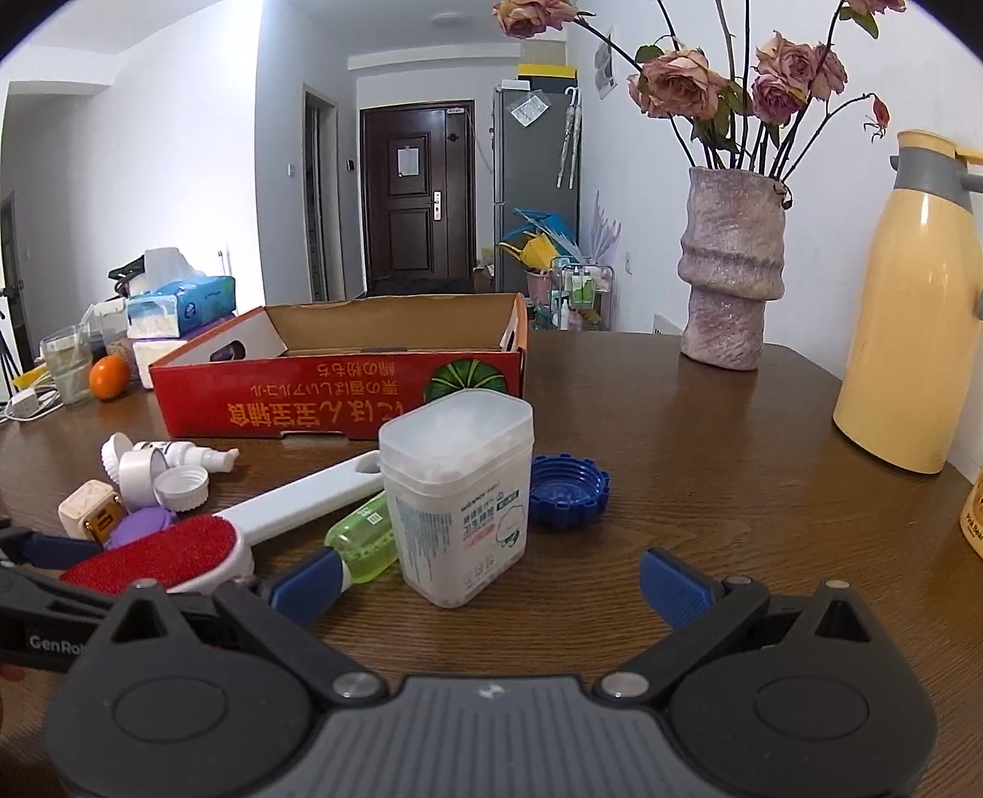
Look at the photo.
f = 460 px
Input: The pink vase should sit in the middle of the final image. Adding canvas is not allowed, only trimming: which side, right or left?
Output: Left.
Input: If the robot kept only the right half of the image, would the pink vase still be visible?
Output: Yes.
